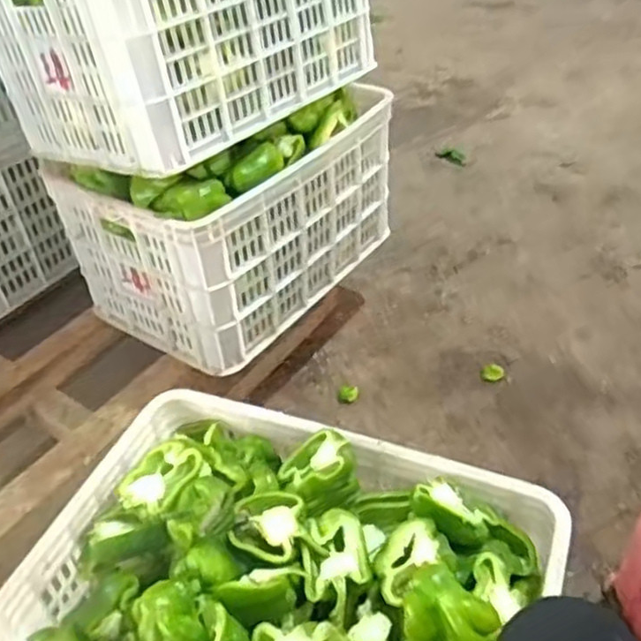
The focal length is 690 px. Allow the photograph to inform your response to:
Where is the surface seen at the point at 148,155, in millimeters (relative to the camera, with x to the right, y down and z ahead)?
(-215, -206, 864)

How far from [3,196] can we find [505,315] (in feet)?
3.16

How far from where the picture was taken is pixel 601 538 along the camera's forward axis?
1029 mm

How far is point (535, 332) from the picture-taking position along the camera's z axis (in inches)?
54.53

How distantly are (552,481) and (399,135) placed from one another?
4.179ft

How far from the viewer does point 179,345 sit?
1.09 m

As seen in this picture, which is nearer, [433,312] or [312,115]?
[312,115]

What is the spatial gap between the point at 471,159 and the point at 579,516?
107.8cm

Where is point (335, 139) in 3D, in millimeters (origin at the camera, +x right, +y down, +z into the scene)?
(23, -281, 1077)

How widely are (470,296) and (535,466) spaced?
0.42 meters

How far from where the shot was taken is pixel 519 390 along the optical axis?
123.7 cm

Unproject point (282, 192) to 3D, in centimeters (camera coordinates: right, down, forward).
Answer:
(-5.4, -18.5, 99.7)

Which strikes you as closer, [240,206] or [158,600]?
[158,600]

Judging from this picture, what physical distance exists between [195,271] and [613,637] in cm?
68.2

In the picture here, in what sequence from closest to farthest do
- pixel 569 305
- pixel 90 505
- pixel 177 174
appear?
pixel 90 505 → pixel 177 174 → pixel 569 305

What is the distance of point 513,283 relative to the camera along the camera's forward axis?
144.0 centimetres

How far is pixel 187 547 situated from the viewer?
0.70 metres

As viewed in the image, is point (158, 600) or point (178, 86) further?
point (178, 86)

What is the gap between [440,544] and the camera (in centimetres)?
67.4

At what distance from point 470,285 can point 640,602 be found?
29.48 inches

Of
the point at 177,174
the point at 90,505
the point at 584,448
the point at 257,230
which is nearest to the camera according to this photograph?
the point at 90,505

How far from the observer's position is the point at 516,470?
45.12 inches

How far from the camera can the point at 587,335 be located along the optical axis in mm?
1344
